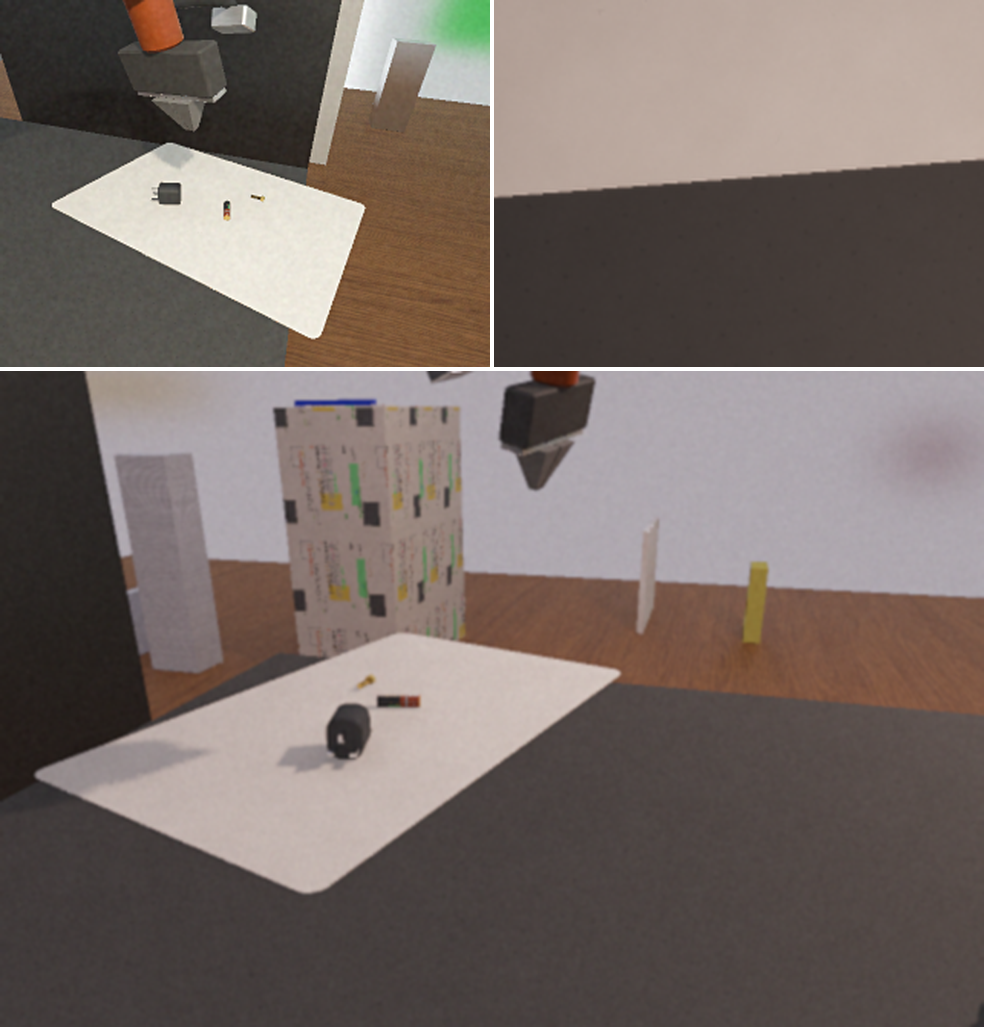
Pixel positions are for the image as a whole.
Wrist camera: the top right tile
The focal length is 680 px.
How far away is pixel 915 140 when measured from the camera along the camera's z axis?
0.36 meters

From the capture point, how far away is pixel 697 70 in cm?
34.7

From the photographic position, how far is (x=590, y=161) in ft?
1.19

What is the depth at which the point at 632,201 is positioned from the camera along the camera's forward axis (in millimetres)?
369

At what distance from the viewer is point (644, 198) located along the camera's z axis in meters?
0.37

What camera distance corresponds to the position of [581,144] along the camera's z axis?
360 mm

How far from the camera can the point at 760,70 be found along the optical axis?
0.35m
